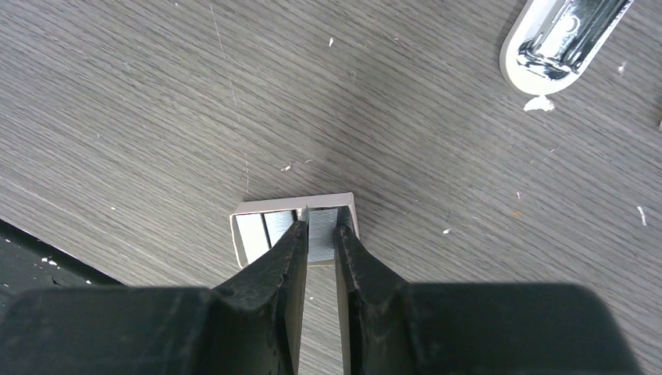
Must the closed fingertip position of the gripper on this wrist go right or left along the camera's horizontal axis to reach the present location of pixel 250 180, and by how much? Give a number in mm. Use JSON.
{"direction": "left", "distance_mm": 33}

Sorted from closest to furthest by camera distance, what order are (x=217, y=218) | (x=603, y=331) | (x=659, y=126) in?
(x=603, y=331), (x=659, y=126), (x=217, y=218)

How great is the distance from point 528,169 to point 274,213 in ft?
0.354

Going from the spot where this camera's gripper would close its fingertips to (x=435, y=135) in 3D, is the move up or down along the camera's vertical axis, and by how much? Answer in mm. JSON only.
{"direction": "up", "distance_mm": 41}

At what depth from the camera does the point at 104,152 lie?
165 millimetres

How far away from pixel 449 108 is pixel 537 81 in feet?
0.100

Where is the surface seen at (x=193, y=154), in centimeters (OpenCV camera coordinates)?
(-6.3, -1.8, 15.8)

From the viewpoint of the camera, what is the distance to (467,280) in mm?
160

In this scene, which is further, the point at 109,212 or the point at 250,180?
the point at 109,212

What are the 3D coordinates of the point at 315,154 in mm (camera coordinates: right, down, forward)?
(-5, -16, 148)

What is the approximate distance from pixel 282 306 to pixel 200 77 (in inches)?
4.38

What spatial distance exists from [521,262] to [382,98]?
9.8 cm

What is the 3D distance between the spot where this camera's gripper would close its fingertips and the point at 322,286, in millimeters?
40

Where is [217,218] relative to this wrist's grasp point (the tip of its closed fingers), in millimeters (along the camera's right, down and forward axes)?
(-52, -5, 20)

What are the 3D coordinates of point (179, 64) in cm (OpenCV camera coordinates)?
(-6.3, -5.4, 14.3)

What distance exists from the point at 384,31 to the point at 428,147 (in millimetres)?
48

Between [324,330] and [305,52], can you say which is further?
[324,330]

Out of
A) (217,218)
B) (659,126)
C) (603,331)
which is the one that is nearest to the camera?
(603,331)

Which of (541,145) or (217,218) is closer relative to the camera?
(541,145)

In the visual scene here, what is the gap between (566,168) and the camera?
0.440ft

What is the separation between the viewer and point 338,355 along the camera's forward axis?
0.630 ft

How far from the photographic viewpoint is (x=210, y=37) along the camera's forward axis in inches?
5.37

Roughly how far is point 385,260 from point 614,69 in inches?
4.55

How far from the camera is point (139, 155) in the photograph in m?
0.162

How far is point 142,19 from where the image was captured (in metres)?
0.138

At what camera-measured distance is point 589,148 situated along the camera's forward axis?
130 millimetres

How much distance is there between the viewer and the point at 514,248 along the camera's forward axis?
15.1 centimetres
